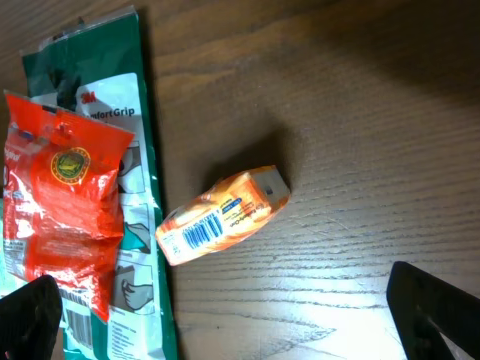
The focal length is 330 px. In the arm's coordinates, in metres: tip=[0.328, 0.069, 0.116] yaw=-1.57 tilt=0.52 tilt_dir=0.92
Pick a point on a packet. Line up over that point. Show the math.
Packet: at (211, 224)
Where the gripper would land: (298, 210)
Offset right in the picture ≈ -0.037 m
Offset up in the picture ≈ 0.000 m
Picture right, in the arm's axes = (cos(yaw), sin(yaw)) = (cos(-1.57), sin(-1.57)) = (0.001, -1.000)
Picture up, in the arm's axes = (-sin(yaw), cos(yaw)) = (1.000, 0.001)
Move = offset right × picture right + offset up × picture up = -0.037 × (0.001, -1.000) + 0.000 × (1.000, 0.001) = (0.000, 0.037) m
Target = tip + move = (0.328, 0.069) + (0.000, 0.037) = (0.328, 0.106) m
Length of the move = √(0.000² + 0.037²) = 0.037 m
Lined up before moving (within 0.02 m)? 0.037 ≥ 0.02, so no
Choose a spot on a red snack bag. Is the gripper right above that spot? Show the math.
Red snack bag: at (64, 148)
Where the gripper would land: (298, 210)
Offset right in the picture ≈ -0.151 m
Offset up in the picture ≈ 0.039 m
Picture right, in the arm's axes = (cos(yaw), sin(yaw)) = (cos(-1.57), sin(-1.57)) = (0.001, -1.000)
Picture up, in the arm's axes = (-sin(yaw), cos(yaw)) = (1.000, 0.001)
Move = offset right × picture right + offset up × picture up = -0.151 × (0.001, -1.000) + 0.039 × (1.000, 0.001) = (0.039, 0.151) m
Target = tip + move = (0.328, 0.069) + (0.039, 0.151) = (0.367, 0.220) m
Length of the move = √(0.039² + 0.151²) = 0.156 m
Lined up (within 0.02 m)? 0.156 ≥ 0.02, so no
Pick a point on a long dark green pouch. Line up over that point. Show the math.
Long dark green pouch: at (84, 65)
Where the gripper would land: (298, 210)
Offset right in the picture ≈ -0.166 m
Offset up in the picture ≈ 0.103 m
Picture right, in the arm's axes = (cos(yaw), sin(yaw)) = (cos(-1.57), sin(-1.57)) = (0.001, -1.000)
Picture up, in the arm's axes = (-sin(yaw), cos(yaw)) = (1.000, 0.001)
Move = offset right × picture right + offset up × picture up = -0.166 × (0.001, -1.000) + 0.103 × (1.000, 0.001) = (0.103, 0.166) m
Target = tip + move = (0.328, 0.069) + (0.103, 0.166) = (0.431, 0.235) m
Length of the move = √(0.103² + 0.166²) = 0.195 m
Lined up before moving (within 0.02 m)? 0.195 ≥ 0.02, so no
